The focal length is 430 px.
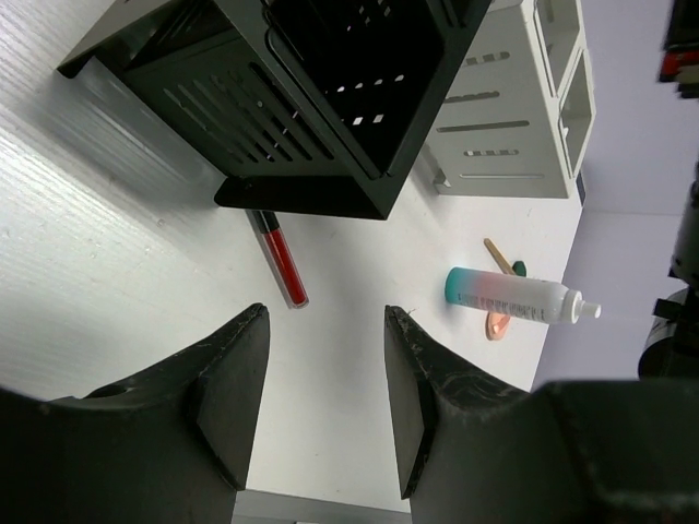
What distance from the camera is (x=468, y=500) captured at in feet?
0.198

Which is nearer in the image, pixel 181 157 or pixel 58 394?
pixel 58 394

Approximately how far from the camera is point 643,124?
722mm

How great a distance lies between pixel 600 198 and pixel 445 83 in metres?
0.895

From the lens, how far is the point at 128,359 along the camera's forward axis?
9.41 inches

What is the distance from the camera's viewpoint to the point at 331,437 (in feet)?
1.260

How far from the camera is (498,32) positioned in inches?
10.75

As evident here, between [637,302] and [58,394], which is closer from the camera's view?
[58,394]

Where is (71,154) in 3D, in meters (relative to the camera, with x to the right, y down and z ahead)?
(-0.130, -0.054, 0.205)

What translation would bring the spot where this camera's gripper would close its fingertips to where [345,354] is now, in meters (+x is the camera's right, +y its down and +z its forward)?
(0.009, 0.062, 0.233)

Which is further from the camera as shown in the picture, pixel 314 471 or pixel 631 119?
pixel 631 119

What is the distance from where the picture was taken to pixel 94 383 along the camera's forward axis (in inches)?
8.97

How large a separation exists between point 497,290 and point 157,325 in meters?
0.350

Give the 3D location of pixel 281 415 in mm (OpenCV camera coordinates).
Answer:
(-47, 116, 334)

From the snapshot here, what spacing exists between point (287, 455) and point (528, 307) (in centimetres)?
27.8

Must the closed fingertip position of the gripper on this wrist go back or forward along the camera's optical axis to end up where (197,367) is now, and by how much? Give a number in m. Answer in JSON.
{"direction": "back", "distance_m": 0.060}

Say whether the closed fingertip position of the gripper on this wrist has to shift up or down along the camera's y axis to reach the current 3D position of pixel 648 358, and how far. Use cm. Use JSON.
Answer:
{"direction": "down", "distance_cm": 3.5}

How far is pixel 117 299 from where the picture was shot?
230mm

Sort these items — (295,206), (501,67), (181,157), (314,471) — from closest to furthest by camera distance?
(295,206), (181,157), (501,67), (314,471)

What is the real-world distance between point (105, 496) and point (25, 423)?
2.0 cm

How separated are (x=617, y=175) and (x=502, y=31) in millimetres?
730

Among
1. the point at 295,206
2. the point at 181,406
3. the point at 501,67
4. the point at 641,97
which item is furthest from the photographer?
the point at 641,97

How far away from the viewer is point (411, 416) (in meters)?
0.090

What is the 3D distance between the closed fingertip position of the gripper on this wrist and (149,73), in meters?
0.135

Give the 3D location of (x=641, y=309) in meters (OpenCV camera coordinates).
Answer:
(0.587, 0.085, 0.829)

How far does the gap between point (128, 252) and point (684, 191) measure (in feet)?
3.207

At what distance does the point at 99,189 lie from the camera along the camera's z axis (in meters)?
0.216
